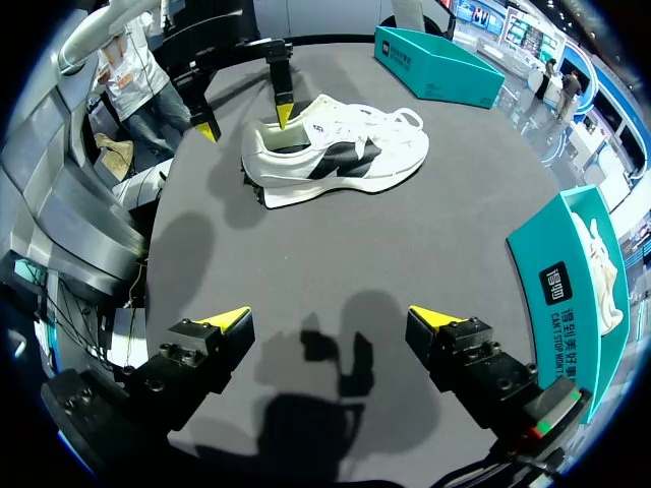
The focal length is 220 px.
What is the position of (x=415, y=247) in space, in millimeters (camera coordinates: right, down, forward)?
(116, 18, 278)

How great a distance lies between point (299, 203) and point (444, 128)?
14.46 inches

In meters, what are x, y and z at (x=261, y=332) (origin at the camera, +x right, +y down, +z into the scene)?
(-0.083, 0.120, 0.234)

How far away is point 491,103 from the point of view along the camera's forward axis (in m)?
0.440

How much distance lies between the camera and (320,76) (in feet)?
1.670

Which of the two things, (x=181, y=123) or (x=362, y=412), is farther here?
(x=181, y=123)

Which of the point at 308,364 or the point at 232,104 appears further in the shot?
the point at 232,104

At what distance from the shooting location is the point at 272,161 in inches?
9.72

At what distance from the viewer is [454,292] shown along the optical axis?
0.248 metres

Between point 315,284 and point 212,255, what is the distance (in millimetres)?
158

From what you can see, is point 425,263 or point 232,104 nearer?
point 425,263

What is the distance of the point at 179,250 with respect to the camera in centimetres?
28.3

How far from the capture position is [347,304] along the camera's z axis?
24.9 centimetres

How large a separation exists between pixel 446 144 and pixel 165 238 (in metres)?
0.561

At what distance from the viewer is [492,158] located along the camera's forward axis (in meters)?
0.360

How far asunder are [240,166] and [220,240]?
14.6cm

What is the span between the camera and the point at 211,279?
0.866ft

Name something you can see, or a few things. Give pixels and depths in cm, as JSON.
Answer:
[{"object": "shoe", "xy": [335, 153], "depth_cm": 25.4}]
